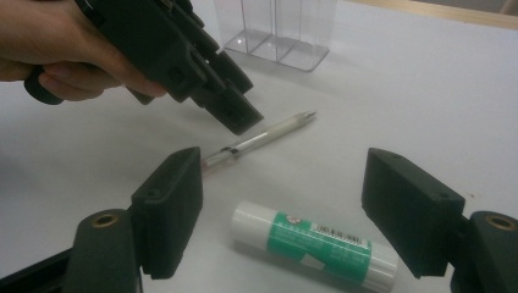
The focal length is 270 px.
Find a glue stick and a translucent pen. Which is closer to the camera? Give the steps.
Glue stick: at (324, 248), depth ≈ 14.7 cm
Translucent pen: at (224, 158), depth ≈ 22.2 cm
Comparison: 14.7 < 22.2
Answer: glue stick
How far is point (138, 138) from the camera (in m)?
0.25
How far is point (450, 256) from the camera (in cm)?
6.8
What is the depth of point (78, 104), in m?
0.29
